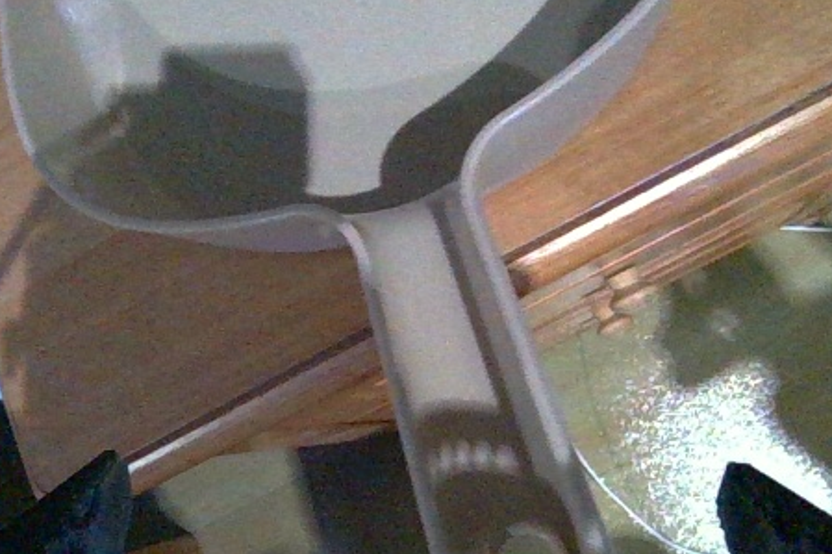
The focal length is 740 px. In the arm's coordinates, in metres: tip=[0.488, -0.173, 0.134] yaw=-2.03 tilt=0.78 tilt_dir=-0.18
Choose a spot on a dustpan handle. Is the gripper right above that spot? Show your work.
Dustpan handle: at (495, 467)
Going straight down, the gripper lands at: (456, 487)
Gap right in the picture ≈ 0.007 m
Gap up in the picture ≈ 0.004 m
Picture right, in the arm's axes = (cos(yaw), sin(yaw)) = (cos(-2.03), sin(-2.03)) = (-0.443, -0.896)
Picture up, in the arm's axes = (-sin(yaw), cos(yaw)) = (0.896, -0.443)
Move = gap right × picture right + gap up × picture up = 0.007 × (-0.443, -0.896) + 0.004 × (0.896, -0.443) = (0.000, -0.008) m
Target = tip + move = (0.488, -0.173) + (0.000, -0.008) = (0.488, -0.181) m
Distance to move = √(0.000² + (-0.008)²) = 0.008 m
Lined up (within 0.02 m)? 0.008 < 0.02, so yes
